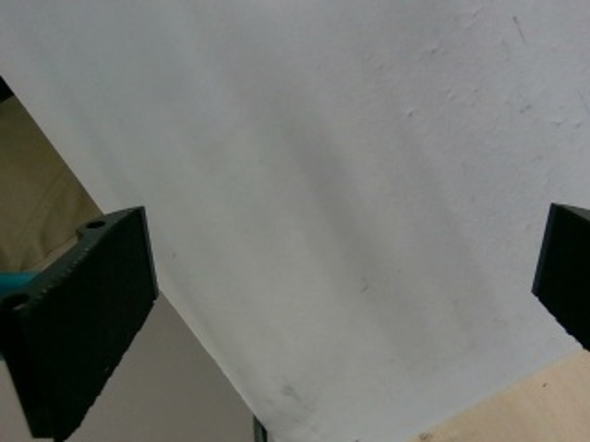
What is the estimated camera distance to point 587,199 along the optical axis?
0.701ft

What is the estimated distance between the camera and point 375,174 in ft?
0.70

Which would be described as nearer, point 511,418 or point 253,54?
point 253,54

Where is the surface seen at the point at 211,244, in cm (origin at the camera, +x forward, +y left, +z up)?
(22.2, 4.6, -1.3)

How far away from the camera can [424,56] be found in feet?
0.66

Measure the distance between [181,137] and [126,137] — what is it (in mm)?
29

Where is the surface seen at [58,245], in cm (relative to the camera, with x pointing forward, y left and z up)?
(35.4, 20.7, -2.2)

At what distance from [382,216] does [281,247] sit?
0.06 m

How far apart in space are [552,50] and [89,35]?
235mm

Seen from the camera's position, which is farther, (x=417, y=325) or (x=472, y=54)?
(x=417, y=325)

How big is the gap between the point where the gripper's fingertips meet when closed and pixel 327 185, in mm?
106

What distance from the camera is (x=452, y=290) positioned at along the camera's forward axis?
0.737 ft

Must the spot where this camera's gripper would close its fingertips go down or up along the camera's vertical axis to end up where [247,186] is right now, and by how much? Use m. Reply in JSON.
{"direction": "up", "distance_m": 0.025}

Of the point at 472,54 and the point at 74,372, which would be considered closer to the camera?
the point at 74,372

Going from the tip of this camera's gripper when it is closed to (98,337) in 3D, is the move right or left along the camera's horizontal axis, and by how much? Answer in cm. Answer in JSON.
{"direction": "left", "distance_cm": 5.0}

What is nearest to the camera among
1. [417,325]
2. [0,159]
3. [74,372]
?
[74,372]

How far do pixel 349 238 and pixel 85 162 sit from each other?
147 millimetres

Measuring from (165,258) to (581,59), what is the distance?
0.24 m

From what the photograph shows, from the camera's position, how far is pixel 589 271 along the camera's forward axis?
84mm

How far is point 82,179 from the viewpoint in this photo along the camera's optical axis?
21.7 cm

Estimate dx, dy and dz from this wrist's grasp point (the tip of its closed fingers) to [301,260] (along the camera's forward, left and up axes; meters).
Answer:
(0.111, 0.008, -0.016)

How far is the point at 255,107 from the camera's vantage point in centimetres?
20.8

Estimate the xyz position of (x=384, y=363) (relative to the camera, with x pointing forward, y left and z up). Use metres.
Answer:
(0.234, -0.053, -0.084)

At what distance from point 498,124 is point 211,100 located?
0.495 feet

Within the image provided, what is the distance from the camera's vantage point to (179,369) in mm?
662

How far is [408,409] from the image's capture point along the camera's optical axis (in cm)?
23.9

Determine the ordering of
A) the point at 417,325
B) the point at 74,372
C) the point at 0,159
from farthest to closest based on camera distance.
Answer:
the point at 0,159 > the point at 417,325 > the point at 74,372
